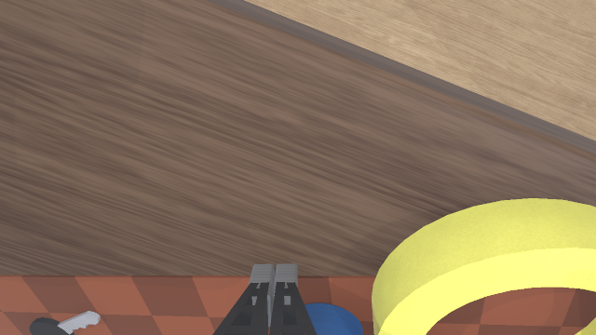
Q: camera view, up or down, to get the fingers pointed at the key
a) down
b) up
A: a)
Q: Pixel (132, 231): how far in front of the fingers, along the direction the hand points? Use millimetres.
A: 10 millimetres.
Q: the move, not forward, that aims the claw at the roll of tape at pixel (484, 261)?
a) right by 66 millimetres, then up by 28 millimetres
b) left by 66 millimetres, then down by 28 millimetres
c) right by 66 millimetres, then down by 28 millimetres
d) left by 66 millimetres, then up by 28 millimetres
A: a)
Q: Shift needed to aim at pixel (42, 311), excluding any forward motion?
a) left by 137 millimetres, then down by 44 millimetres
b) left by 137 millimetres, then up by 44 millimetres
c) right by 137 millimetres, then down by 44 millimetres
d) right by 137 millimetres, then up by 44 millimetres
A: a)
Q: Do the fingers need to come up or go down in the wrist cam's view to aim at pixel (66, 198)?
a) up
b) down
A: a)
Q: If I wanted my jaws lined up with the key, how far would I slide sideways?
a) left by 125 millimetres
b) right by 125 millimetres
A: a)
